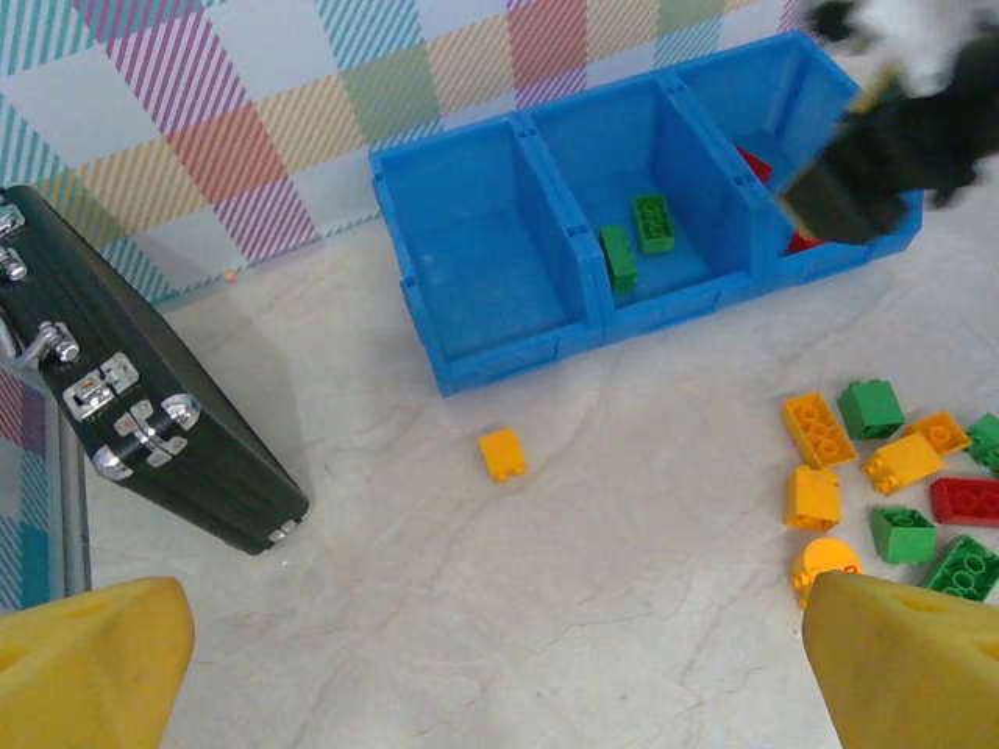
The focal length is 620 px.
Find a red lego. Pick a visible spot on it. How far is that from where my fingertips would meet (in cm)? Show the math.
Where the fingertips would meet: at (495, 608), depth ~ 9.3 cm
Red lego: at (962, 500), depth ~ 46.9 cm
Ahead = object depth - fingertip depth = 46.9 - 9.3 = 37.6 cm
Right of the fingertips ~ 36.4 cm
Down from the fingertips ~ 6.1 cm
Straight-line distance = sqrt(ahead**2 + right**2 + down**2) = sqrt(37.6**2 + 36.4**2 + 6.1**2) = 52.7 cm
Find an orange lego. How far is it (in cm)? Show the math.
Pixel: (823, 443)
Edge pixels: (796, 398), (836, 465)
Span in the image = sqrt((836 - 796)**2 + (465 - 398)**2) = 78 px
True span ~ 6.2 cm
Distance from the camera = focal length * true span / span in the image = 620 * 6.2 / 78 = 49.3 cm
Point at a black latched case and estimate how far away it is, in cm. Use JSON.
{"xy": [158, 428], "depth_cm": 34.8}
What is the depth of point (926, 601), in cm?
7.8
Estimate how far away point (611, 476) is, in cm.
52.4
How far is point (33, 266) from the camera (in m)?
0.418
